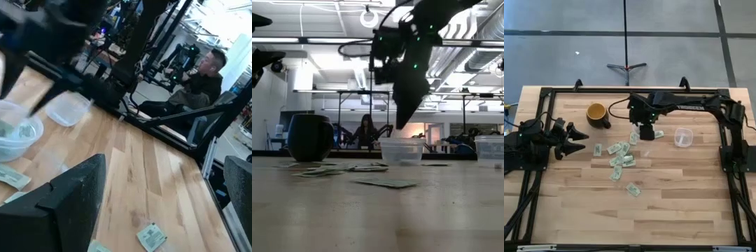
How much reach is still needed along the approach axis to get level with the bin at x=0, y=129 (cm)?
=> About 21.4 cm.
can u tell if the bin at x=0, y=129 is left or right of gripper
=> Left.
